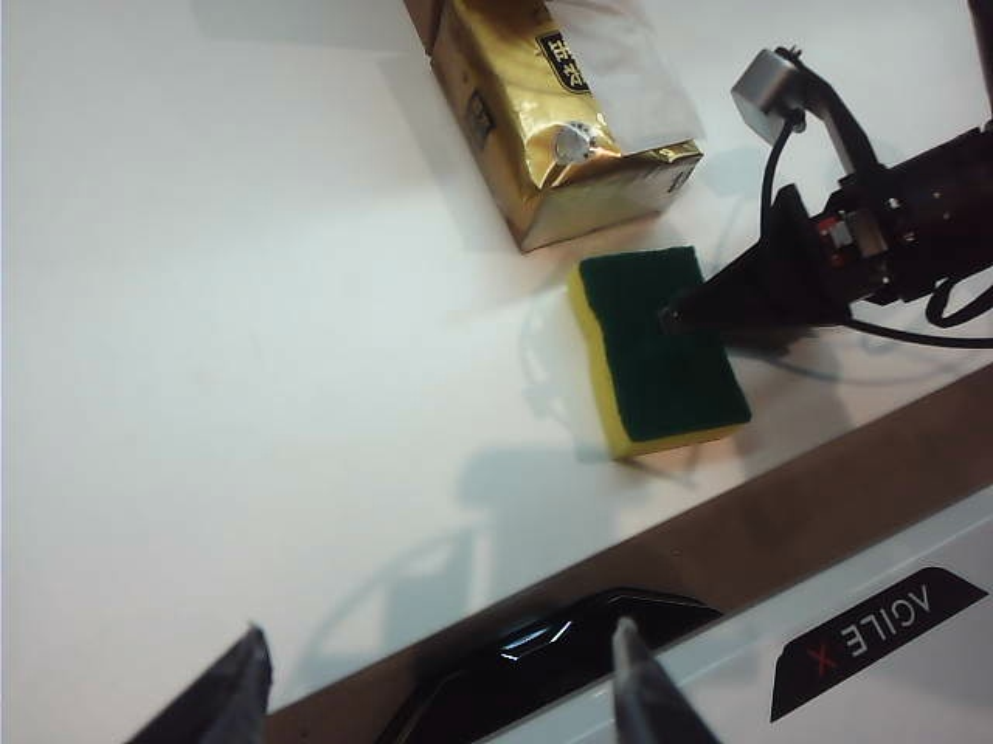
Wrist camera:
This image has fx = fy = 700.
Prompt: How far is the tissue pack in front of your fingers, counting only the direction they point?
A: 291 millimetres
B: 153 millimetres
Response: A

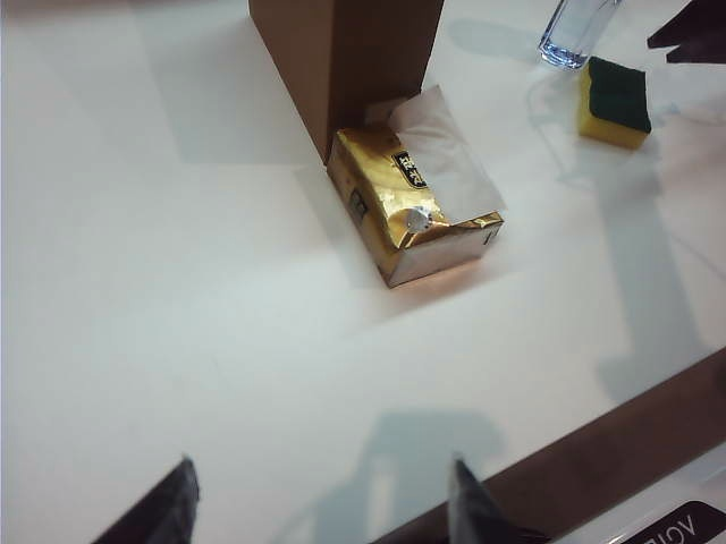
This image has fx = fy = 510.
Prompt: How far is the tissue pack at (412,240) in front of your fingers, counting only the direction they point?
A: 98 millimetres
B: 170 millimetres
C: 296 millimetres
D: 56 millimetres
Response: C

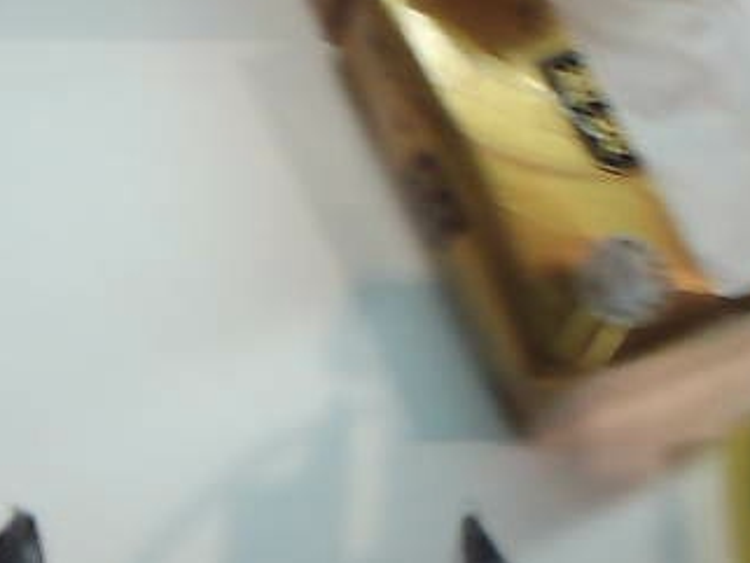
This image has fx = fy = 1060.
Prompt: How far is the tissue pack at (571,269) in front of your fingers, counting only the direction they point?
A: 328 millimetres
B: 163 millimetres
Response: B

